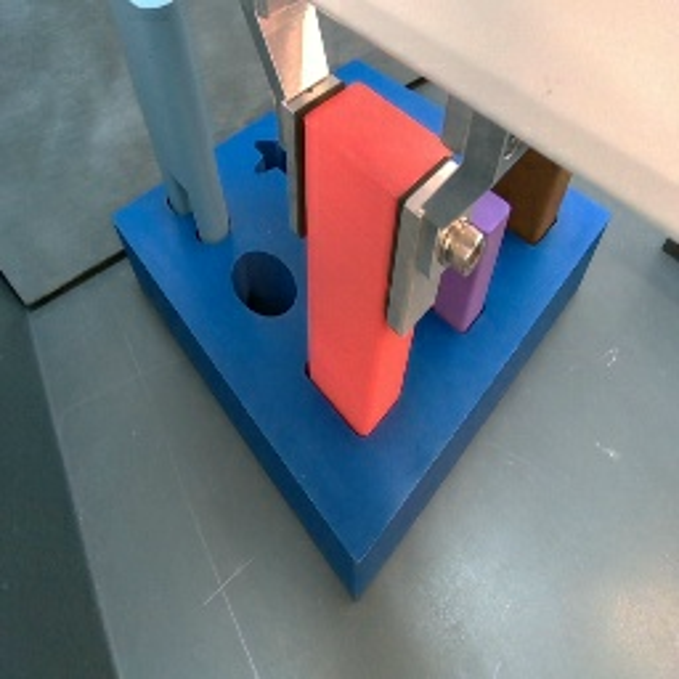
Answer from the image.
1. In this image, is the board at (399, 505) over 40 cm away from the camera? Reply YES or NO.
NO
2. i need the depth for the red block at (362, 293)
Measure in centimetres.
13.9 cm
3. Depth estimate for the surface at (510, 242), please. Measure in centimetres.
25.3 cm
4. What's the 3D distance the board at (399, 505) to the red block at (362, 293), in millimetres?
79 mm
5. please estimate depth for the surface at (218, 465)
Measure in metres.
0.241 m
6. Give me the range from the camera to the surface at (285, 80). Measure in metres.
0.124 m
